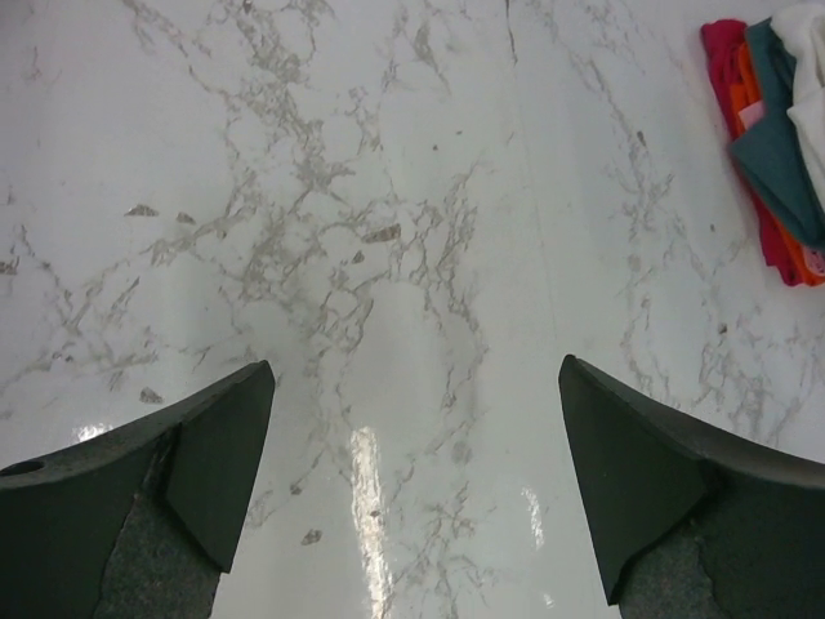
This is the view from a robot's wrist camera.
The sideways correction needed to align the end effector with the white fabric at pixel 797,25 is 28.2 centimetres right.
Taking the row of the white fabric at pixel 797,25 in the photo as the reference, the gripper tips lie below it.
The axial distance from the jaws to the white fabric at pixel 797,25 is 31.9 centimetres.
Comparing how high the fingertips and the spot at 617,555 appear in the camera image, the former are higher.
